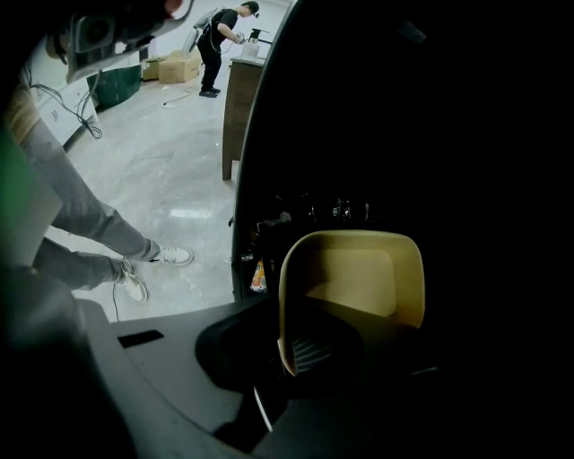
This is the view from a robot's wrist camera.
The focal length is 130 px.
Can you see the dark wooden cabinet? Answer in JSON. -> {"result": true}
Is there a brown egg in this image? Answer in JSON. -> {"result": false}
